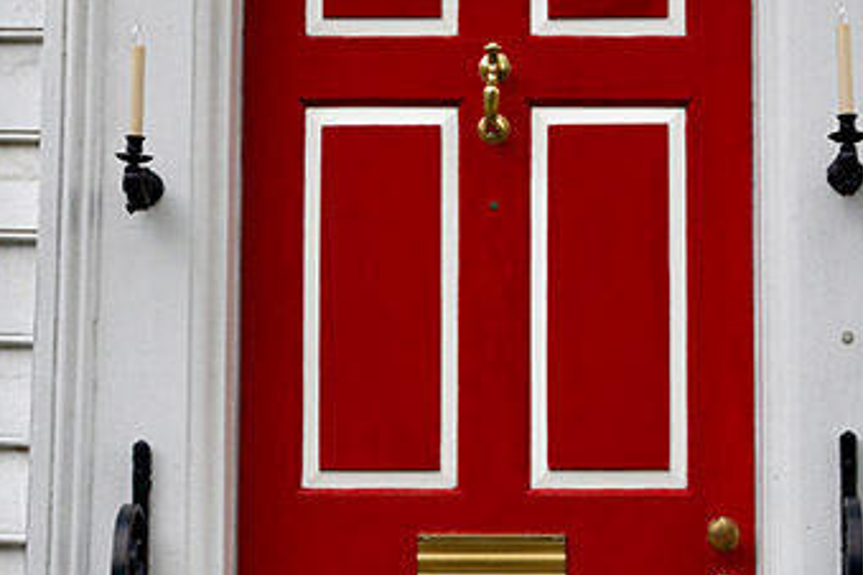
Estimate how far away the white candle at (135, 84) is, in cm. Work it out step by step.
Edges: (137, 42), (135, 138)
Real size ≈ 16.0 cm
Size in pixels = √((137 − 135)² + (138 − 42)²) = 96 px
Focal length ≈ 1820 px
Depth = focal length × real size ÷ size in pixels = 1820 × 16.0 ÷ 96 = 303.3 cm
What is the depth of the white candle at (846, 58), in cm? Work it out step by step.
Edges: (845, 12), (847, 115)
Real size ≈ 16.8 cm
Size in pixels = √((847 − 845)² + (115 − 12)²) = 103 px
Depth = focal length × real size ÷ size in pixels = 1820 × 16.8 ÷ 103 = 296.9 cm
